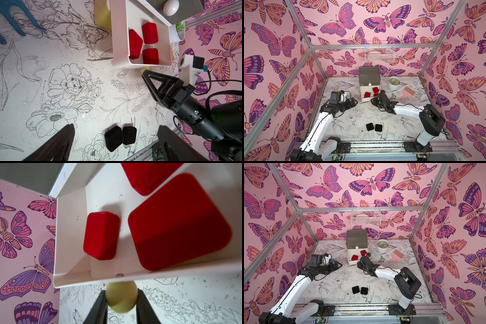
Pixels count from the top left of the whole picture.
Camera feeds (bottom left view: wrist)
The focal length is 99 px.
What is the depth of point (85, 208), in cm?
20.3
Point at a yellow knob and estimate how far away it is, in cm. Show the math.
Position in the image: (121, 296)
Endpoints: (106, 298), (137, 296)
Apparent size = sqrt((137 - 106)**2 + (298 - 296)**2) = 31 px
Physical size ~ 2.5 cm
Depth = focal length * physical size / apparent size = 99 * 2.5 / 31 = 8.0 cm
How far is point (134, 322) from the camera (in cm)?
19.8
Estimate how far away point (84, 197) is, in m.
0.20
